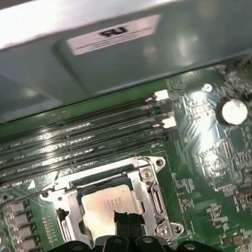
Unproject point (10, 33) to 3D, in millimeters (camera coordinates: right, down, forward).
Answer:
(-31, -25, 64)

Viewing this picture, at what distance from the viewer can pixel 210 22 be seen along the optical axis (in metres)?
0.10

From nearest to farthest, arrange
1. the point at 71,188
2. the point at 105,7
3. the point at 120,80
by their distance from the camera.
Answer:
the point at 105,7
the point at 120,80
the point at 71,188

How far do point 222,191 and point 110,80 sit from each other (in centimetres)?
12.8

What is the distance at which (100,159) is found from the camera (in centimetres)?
19.0

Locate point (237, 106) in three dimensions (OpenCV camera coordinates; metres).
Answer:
(0.086, -0.015, 0.191)

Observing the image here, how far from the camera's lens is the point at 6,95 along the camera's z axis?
11.9 centimetres

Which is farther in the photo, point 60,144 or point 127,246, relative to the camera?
point 60,144

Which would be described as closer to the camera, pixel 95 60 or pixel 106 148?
pixel 95 60

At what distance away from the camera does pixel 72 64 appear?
0.323 feet

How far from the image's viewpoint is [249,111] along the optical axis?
0.649 feet

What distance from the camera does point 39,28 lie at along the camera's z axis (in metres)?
0.07

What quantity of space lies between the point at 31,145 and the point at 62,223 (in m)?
0.07

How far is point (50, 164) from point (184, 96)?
12.0cm

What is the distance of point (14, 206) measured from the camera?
180 mm

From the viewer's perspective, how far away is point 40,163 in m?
0.19
